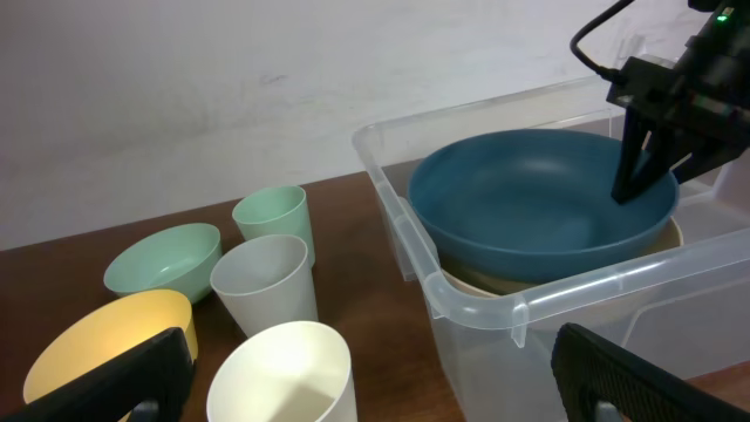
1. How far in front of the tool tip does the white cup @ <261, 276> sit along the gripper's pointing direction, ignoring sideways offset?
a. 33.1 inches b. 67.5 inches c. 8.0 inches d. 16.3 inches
c. 8.0 inches
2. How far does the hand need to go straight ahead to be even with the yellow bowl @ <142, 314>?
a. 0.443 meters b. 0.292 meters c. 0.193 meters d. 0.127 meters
c. 0.193 meters
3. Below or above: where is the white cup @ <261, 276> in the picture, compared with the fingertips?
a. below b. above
b. above
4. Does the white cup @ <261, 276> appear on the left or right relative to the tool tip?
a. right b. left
b. left
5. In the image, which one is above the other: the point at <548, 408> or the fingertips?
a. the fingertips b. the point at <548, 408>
a. the fingertips
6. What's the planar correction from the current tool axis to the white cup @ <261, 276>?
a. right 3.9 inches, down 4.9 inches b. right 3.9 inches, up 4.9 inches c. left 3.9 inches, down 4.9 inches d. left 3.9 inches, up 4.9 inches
c. left 3.9 inches, down 4.9 inches
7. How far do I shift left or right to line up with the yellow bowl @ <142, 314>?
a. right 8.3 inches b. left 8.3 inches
b. left 8.3 inches
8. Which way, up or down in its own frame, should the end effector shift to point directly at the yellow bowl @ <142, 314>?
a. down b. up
a. down
